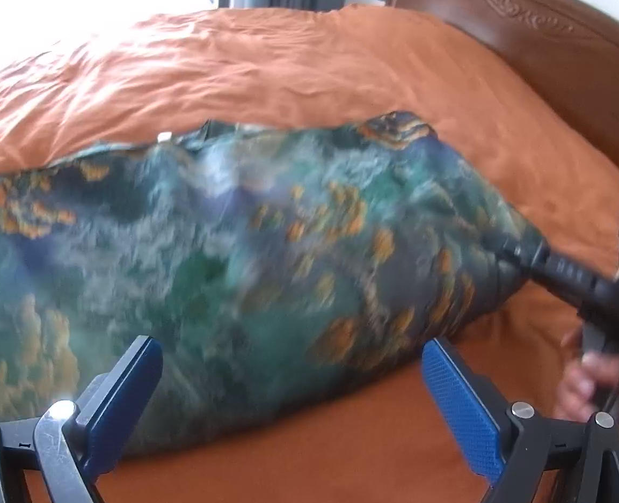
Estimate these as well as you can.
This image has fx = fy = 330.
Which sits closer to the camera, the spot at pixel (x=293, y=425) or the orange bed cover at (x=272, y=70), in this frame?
the spot at pixel (x=293, y=425)
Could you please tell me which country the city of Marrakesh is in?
Marrakesh is in Morocco.
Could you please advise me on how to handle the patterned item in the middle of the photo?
Grip it gently by its edges and move it slowly so that it doesn't snag or bunch up.
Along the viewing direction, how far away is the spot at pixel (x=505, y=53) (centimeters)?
105.6 centimeters
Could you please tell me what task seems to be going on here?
Arranging or folding patterned fabric
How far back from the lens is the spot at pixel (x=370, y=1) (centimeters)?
190.2 centimeters
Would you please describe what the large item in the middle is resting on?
The green patterned item is resting on the orange bed cover.
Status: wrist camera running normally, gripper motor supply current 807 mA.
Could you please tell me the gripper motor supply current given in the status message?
807 mA
